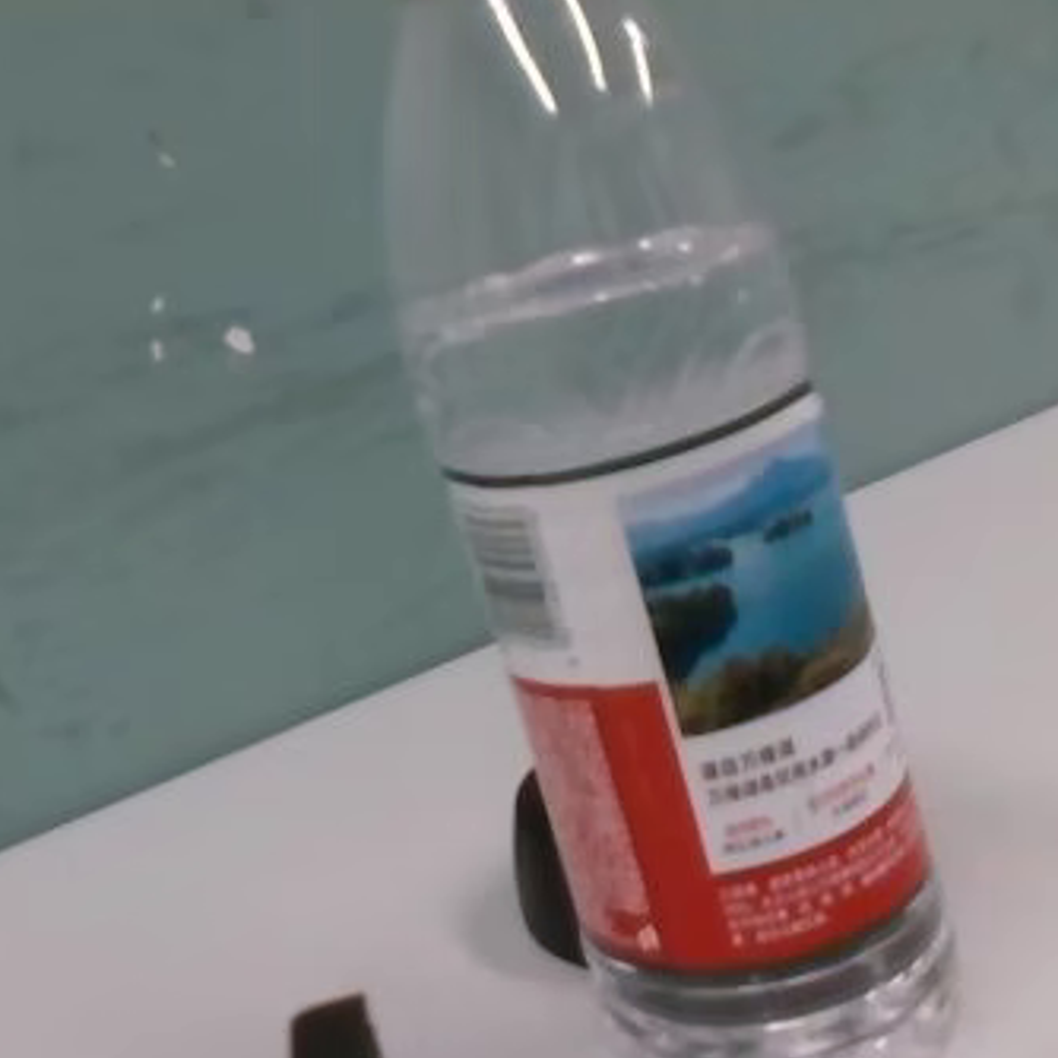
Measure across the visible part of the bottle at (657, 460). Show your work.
True span ≈ 6.0 cm
Edge pixels: (456, 511), (822, 419)
Apparent span = √((822 - 456)² + (511 - 419)²) = 377 px
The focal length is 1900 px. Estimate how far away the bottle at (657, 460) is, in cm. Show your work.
Distance from the camera = focal length · true span / apparent span = 1900 · 6.0 / 377 = 30.2 cm
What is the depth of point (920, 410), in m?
0.692
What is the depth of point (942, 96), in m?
0.674
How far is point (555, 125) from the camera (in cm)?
29.0
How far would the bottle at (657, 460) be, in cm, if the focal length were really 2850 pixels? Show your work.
Distance from the camera = focal length · true span / apparent span = 2850 · 6.0 / 377 = 45.4 cm
